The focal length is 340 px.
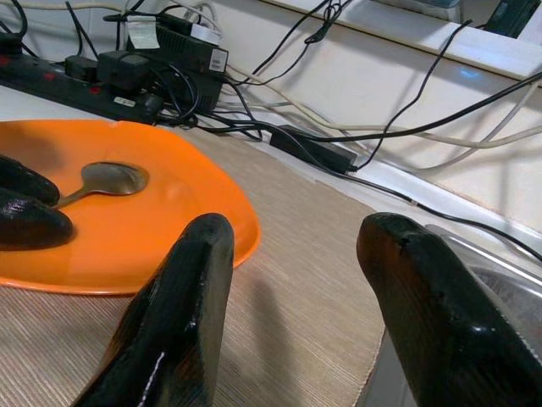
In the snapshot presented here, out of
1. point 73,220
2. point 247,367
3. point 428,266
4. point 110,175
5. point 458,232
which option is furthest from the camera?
point 458,232

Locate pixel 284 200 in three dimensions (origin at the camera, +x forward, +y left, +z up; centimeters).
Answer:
(36.3, -1.5, -0.2)

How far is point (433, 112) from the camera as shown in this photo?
48.3 cm

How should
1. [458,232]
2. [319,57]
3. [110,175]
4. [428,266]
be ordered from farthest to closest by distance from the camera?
[319,57] → [458,232] → [110,175] → [428,266]

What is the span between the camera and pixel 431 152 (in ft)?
1.633

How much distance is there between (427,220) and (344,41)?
0.299 metres

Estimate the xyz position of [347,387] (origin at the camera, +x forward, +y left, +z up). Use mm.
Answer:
(172, -39, -96)

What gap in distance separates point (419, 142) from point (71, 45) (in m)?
0.604

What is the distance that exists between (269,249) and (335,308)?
0.067m

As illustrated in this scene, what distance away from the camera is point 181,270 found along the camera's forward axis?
2.66 inches

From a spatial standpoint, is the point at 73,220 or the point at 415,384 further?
the point at 73,220

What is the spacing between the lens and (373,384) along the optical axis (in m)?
0.178

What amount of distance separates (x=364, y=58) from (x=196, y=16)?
0.330m

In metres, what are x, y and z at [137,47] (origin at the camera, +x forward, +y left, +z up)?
(0.524, 0.208, 0.235)

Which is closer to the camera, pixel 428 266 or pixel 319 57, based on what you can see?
pixel 428 266

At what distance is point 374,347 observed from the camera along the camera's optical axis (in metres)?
0.205

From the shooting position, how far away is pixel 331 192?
1.421 ft

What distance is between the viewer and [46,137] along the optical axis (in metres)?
0.293

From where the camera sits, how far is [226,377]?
155 millimetres

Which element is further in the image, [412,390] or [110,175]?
[110,175]

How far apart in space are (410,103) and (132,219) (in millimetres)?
417

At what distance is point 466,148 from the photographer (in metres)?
0.473

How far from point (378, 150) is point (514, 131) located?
17.6 centimetres
